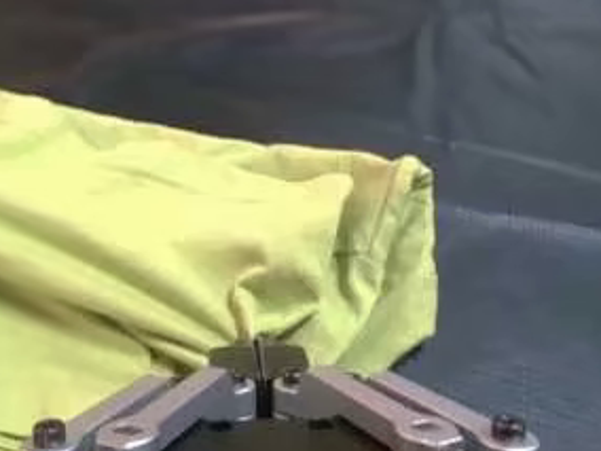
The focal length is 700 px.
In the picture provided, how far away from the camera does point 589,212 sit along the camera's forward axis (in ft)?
1.278

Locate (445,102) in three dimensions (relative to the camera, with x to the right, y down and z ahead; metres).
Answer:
(0.090, -0.078, 0.451)

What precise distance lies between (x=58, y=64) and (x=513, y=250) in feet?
1.025

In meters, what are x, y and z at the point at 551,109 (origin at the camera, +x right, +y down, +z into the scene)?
(0.155, -0.073, 0.450)

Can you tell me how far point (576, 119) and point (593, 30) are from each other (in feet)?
0.363

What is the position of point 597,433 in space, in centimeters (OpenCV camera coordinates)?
(12.0, 8.4, 30.2)

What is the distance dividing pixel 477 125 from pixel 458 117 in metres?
0.013

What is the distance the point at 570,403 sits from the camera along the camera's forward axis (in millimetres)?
311

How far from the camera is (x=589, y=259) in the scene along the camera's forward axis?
14.44 inches

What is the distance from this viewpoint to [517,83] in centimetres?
46.9

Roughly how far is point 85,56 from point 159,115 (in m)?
0.089

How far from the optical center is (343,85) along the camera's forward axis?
0.458m

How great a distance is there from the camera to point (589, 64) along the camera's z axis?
48.8cm

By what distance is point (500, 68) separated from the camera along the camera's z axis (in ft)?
1.574

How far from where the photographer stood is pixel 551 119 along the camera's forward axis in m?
0.444

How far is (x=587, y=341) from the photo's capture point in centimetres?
33.2
